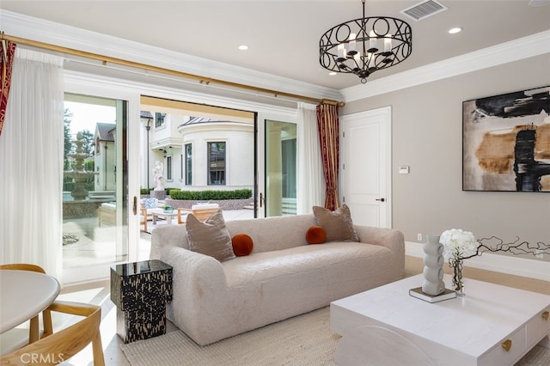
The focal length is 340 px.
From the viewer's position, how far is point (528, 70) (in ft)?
13.0

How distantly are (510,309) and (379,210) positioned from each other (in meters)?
3.45

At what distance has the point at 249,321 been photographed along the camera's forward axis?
2527 millimetres

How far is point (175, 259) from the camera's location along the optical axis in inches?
101

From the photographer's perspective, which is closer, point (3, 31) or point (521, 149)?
point (3, 31)

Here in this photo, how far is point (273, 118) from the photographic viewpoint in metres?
5.58

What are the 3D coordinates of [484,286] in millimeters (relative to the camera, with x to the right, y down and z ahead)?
(1596, 790, 2559)

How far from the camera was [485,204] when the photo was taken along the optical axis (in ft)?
14.1

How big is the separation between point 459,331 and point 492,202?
303 centimetres

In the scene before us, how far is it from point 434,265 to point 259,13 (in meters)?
2.75

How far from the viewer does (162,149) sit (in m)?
16.8

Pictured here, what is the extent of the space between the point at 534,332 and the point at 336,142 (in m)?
4.33

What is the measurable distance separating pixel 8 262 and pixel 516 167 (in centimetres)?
558

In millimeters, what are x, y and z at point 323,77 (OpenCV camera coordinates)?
(777, -1685, 5367)

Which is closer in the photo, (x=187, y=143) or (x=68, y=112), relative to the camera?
(x=68, y=112)

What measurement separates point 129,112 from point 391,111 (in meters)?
3.89

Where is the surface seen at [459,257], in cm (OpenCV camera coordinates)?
(125, 50, 227)

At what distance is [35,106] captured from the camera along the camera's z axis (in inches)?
134

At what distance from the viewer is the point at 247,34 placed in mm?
3773

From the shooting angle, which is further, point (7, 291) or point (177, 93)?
point (177, 93)

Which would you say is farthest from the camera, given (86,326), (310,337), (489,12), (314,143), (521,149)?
(314,143)

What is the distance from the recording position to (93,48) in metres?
3.80

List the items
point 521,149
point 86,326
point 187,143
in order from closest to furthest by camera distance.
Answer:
1. point 86,326
2. point 521,149
3. point 187,143
